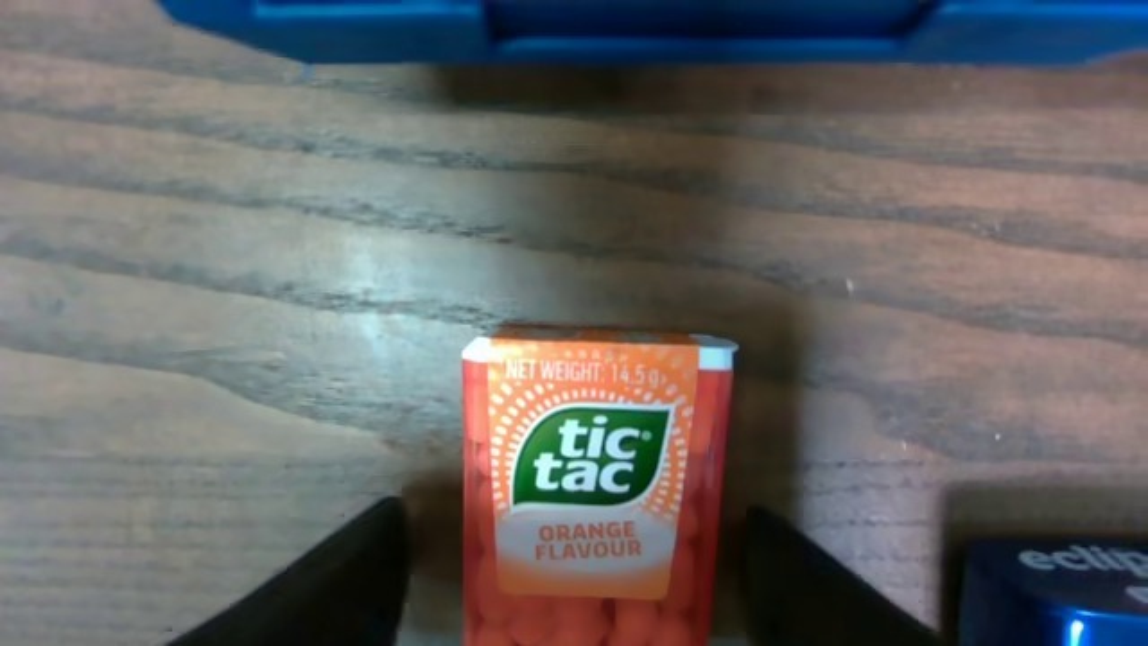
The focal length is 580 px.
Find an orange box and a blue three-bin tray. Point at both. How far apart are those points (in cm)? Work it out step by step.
Orange box: at (596, 404), depth ≈ 8.1 cm
Blue three-bin tray: at (1034, 33), depth ≈ 5.7 cm
Gap across the image ≈ 5.8 cm
Depth gap = 8.1 - 5.7 = 2.4 cm
Distance = √(gap across the image² + depth gap²) = √(5.8² + 2.4²) = 6.3 cm
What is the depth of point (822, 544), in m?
0.099
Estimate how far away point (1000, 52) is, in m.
0.066
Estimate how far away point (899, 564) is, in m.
0.099
